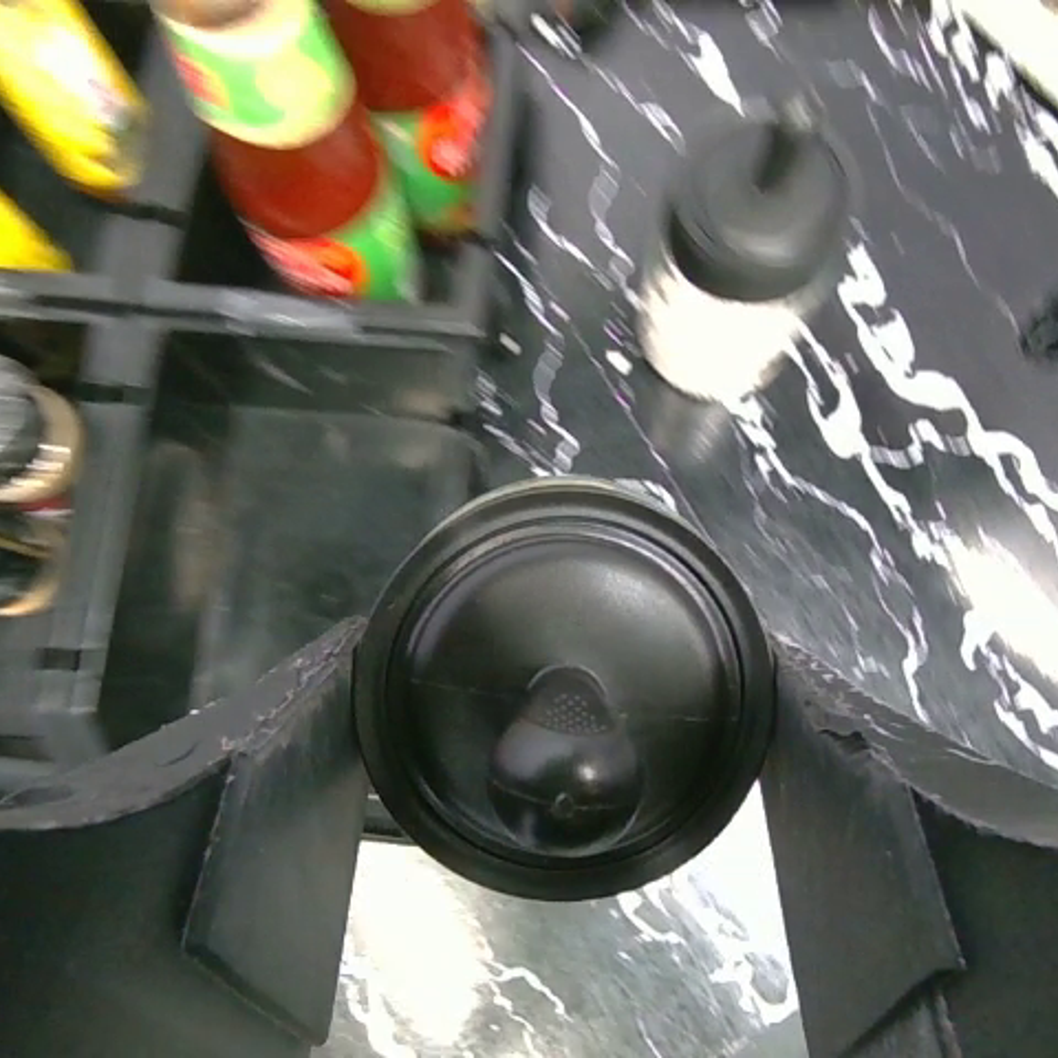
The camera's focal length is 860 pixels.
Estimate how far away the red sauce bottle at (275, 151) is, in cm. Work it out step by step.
Actual span ~ 4.9 cm
Edge pixels: (219, 174), (367, 116)
Apparent span = sqrt((367 - 219)**2 + (174 - 116)**2) = 159 px
Depth = focal length * actual span / apparent span = 860 * 4.9 / 159 = 26.5 cm
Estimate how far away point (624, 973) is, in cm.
32.7
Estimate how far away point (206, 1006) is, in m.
0.08
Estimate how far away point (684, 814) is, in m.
0.13
